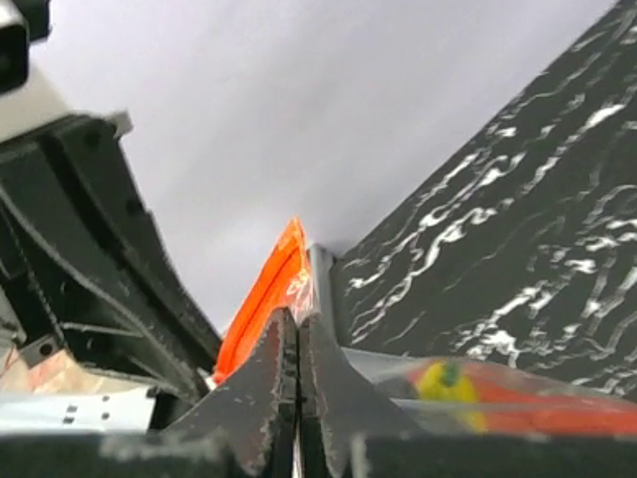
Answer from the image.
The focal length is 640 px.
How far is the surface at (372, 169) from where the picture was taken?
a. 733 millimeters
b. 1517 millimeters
a. 733 millimeters
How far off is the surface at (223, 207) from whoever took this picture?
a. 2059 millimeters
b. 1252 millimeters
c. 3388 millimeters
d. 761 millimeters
d. 761 millimeters
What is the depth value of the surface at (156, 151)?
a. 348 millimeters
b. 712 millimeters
b. 712 millimeters
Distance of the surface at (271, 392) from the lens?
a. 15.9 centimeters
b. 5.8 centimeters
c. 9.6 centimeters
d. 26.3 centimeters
c. 9.6 centimeters
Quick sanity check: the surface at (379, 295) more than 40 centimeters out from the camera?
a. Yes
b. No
a. Yes
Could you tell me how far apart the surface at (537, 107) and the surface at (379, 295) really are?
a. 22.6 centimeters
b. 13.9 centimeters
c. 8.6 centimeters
a. 22.6 centimeters
